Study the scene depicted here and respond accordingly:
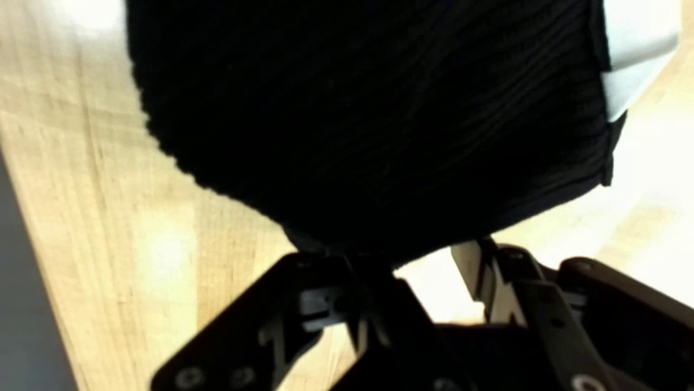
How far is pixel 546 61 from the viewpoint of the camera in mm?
128

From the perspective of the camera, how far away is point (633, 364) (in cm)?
10.6

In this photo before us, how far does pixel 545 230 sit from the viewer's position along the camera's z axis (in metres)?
0.20

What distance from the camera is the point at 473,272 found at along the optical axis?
15.3 cm

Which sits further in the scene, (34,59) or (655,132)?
(655,132)

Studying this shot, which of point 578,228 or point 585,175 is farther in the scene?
point 578,228

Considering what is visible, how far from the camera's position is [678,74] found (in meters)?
0.16

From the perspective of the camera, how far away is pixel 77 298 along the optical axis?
0.20 metres

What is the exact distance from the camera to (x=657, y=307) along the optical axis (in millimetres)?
101

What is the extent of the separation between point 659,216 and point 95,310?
0.954 ft

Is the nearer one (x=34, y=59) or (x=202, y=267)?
(x=34, y=59)

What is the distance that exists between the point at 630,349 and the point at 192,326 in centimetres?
19.9

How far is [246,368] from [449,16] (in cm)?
10.5

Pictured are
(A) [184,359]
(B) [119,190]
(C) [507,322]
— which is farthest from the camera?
(B) [119,190]

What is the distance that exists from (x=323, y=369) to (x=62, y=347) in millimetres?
149

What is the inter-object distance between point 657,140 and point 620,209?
0.04 metres

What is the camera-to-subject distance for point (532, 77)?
0.13m

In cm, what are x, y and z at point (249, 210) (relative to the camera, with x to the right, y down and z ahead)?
(-4.4, 0.7, 17.7)

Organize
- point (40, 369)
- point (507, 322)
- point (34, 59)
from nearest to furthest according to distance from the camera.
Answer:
1. point (507, 322)
2. point (34, 59)
3. point (40, 369)

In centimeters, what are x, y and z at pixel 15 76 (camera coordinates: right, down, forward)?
(-11.6, -4.1, 13.9)

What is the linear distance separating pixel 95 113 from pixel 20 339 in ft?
0.50

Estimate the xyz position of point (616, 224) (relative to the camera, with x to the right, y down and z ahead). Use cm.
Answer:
(13.5, 1.4, 20.0)

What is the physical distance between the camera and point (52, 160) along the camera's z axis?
0.16 m
